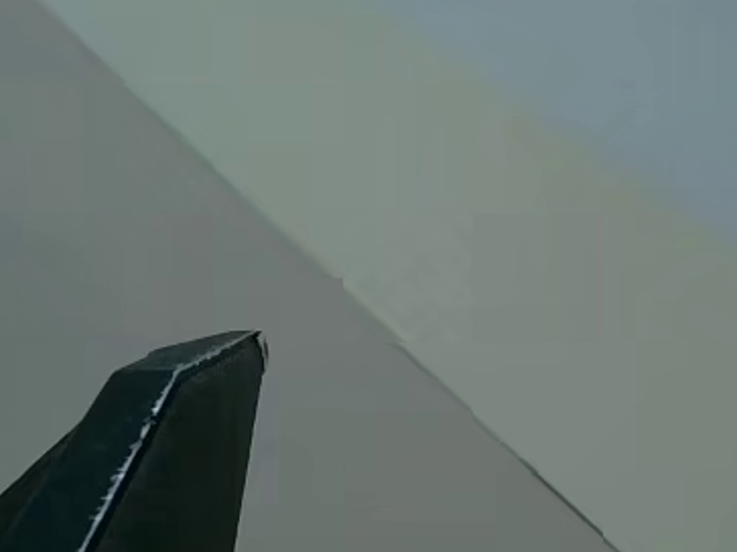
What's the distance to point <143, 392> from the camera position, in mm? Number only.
75
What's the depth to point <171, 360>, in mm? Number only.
85
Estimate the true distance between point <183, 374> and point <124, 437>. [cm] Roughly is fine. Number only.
1
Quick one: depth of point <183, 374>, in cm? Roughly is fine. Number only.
8
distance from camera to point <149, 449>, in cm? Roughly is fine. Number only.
7
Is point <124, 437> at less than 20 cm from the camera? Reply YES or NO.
YES
